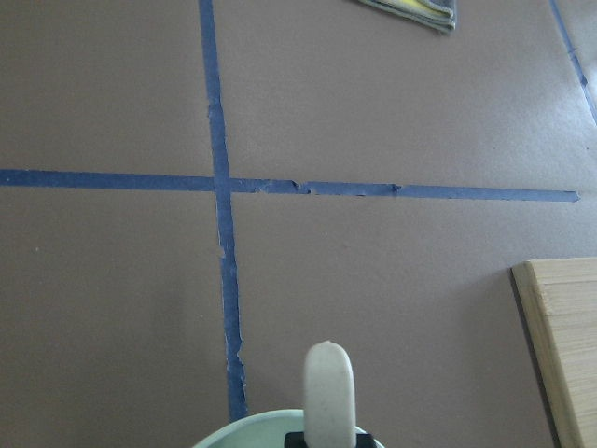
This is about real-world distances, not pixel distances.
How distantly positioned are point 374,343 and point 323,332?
0.116ft

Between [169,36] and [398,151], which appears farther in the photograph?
[398,151]

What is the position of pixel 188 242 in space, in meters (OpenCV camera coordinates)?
(-0.064, 0.009, 0.251)

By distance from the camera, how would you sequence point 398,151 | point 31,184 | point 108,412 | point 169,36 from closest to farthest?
point 108,412
point 31,184
point 169,36
point 398,151

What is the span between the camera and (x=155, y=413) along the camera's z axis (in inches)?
8.53

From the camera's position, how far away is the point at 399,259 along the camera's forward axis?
29.9 cm

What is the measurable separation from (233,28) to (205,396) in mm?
249

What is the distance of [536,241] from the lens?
0.35 meters

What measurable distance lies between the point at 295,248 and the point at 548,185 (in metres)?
0.25

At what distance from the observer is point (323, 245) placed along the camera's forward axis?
0.923 ft

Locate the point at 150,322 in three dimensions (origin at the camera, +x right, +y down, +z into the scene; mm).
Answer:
(-79, 51, 230)

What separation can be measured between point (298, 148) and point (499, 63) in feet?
0.81

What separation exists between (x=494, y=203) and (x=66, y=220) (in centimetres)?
30.6

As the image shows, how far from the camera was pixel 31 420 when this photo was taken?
0.20 metres

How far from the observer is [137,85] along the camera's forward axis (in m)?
0.27

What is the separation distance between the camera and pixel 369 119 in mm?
332

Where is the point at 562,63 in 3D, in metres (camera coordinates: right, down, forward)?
(0.277, -0.170, 0.452)

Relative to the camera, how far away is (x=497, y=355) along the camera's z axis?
300 millimetres

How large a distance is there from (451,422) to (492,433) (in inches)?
1.23

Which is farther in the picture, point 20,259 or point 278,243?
point 278,243

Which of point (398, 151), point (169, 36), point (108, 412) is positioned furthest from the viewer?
point (398, 151)

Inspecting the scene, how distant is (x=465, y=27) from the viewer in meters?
0.41

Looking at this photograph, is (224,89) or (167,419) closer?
(167,419)
